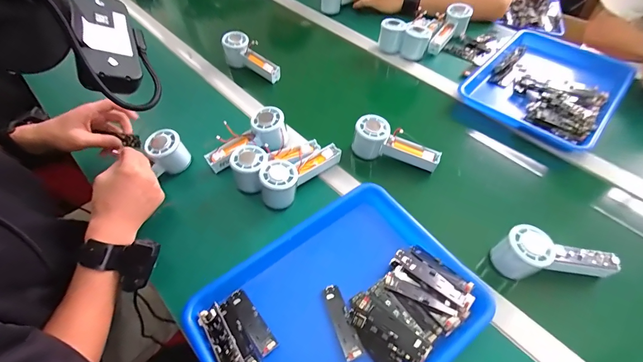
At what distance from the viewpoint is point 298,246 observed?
0.472m

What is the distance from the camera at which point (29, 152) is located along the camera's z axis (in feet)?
1.760

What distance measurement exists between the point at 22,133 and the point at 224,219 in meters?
0.327

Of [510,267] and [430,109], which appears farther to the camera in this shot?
[430,109]

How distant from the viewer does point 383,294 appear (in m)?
0.415

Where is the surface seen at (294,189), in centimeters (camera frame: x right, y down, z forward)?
(-4.3, 1.3, 50.5)

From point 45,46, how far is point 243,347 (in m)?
0.375

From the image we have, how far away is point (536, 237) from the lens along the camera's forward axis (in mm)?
423

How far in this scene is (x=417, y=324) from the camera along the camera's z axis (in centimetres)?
39.3

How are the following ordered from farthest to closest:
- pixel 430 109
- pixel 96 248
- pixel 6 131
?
pixel 430 109 > pixel 6 131 > pixel 96 248

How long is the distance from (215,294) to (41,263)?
216 mm

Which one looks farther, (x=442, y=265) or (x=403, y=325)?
(x=442, y=265)

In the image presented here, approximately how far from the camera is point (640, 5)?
75.9cm

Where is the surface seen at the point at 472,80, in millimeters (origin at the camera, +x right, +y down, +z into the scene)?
(327, -218, 697)

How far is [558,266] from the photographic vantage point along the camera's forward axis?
1.392 feet

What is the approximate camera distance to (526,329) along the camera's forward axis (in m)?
0.390

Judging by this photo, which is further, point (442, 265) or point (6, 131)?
point (6, 131)

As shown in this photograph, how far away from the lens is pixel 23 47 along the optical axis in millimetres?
282

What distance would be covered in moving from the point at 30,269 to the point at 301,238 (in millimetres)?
329

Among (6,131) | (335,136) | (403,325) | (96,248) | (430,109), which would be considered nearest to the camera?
(403,325)

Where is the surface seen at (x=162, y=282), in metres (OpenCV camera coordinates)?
(-0.229, 0.146, 0.464)

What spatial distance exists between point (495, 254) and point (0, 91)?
3.185ft

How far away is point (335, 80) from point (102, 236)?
86.5 centimetres
